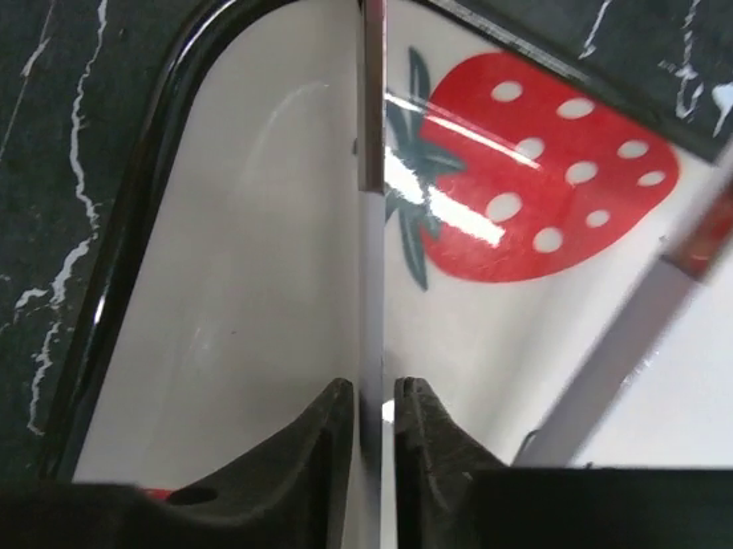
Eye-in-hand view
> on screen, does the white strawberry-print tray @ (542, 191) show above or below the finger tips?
above
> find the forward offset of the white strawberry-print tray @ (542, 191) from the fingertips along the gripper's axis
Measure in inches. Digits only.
1.7
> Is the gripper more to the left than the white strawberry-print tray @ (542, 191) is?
yes
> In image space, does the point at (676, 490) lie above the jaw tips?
no
